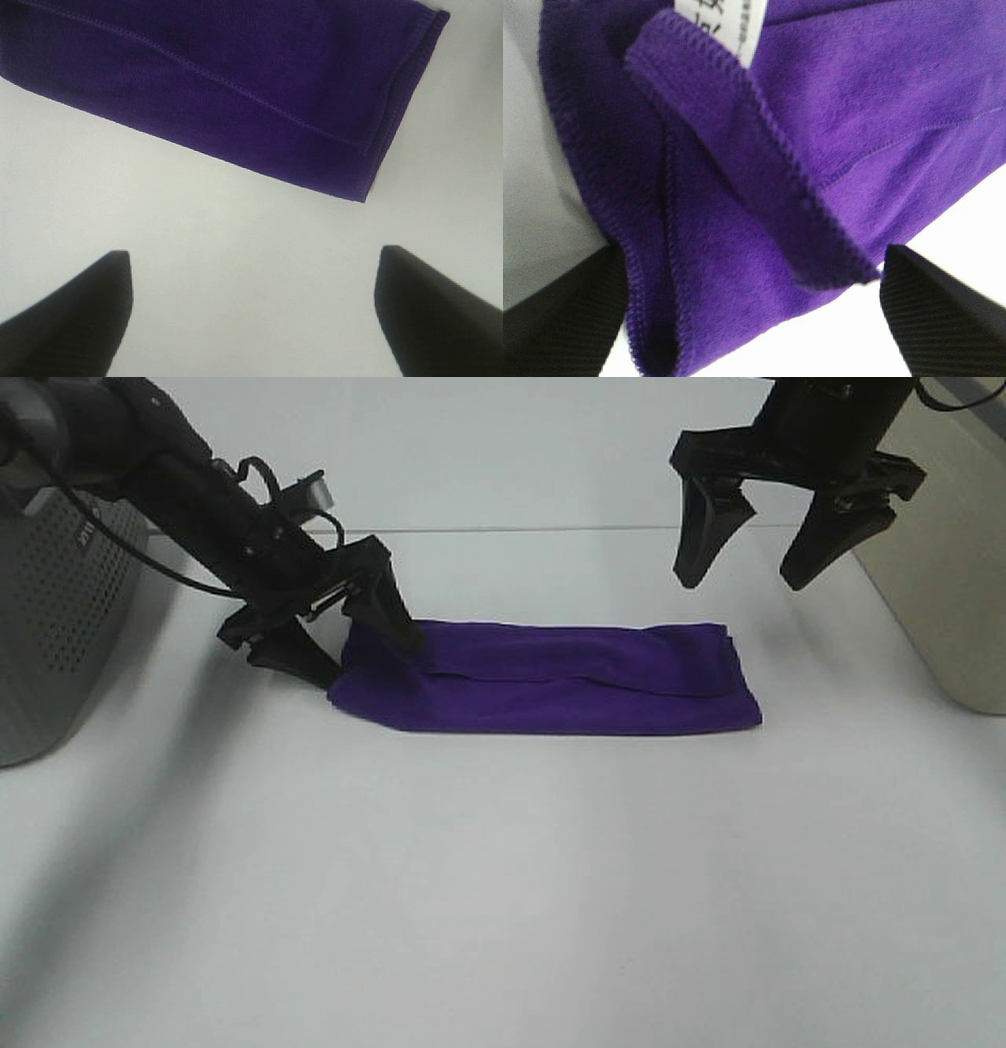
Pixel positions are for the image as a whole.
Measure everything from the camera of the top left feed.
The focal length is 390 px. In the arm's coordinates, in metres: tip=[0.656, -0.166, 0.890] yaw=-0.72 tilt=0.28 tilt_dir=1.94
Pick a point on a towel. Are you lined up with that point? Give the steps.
Towel: at (237, 87)
Spot straight below the gripper: (301, 174)
Error right in the image ~ -0.041 m
Error up in the image ~ 0.054 m
Image right, in the arm's axes = (cos(yaw), sin(yaw)) = (cos(-0.72), sin(-0.72)) = (0.752, -0.659)
Image up, in the arm's axes = (-sin(yaw), cos(yaw)) = (0.659, 0.752)
Move = error right * image right + error up * image up = -0.041 * (0.752, -0.659) + 0.054 * (0.659, 0.752) = (0.005, 0.068) m
Goal = tip + move = (0.656, -0.166) + (0.005, 0.068) = (0.661, -0.098) m
Distance to move = sqrt(0.005**2 + 0.068**2) = 0.068 m
Lined up (within 0.02 m)? 0.068 >= 0.02, so no
